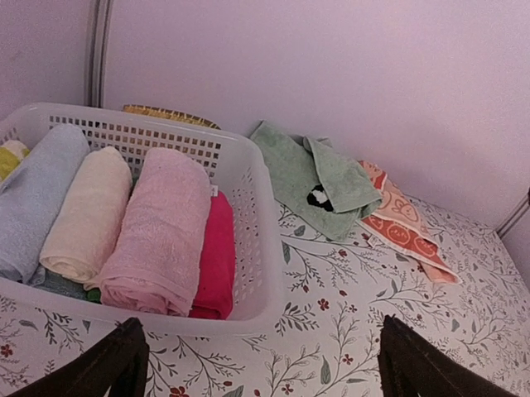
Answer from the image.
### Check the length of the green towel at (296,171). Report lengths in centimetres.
around 25.6 centimetres

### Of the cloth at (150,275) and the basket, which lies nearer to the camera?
the cloth

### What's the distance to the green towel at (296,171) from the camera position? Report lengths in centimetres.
around 50.9 centimetres

